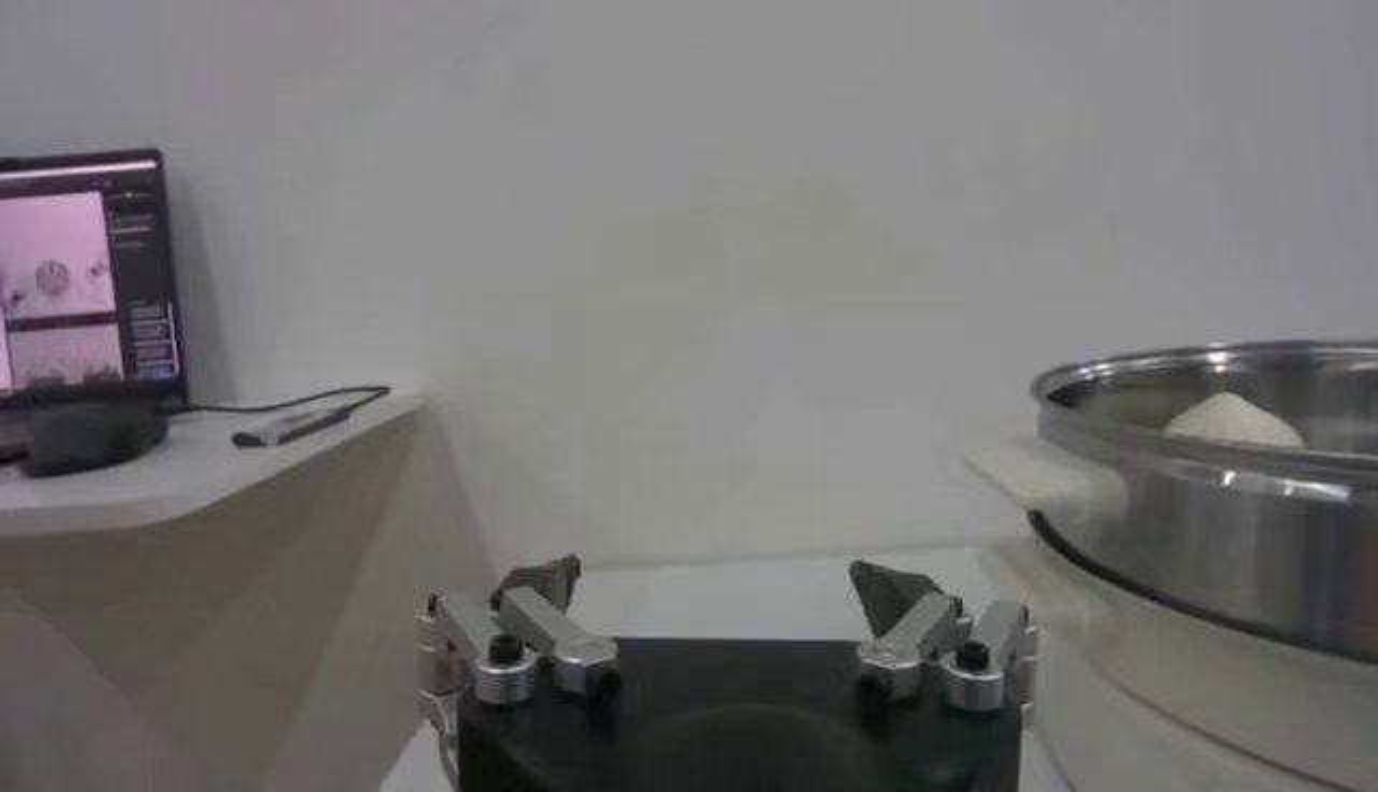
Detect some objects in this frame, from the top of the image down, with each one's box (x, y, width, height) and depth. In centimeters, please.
- laptop: [0, 148, 187, 310]; 69.6 cm
- silver steamer pot: [971, 342, 407, 321]; 26.2 cm
- black computer mouse: [19, 402, 149, 76]; 48.5 cm

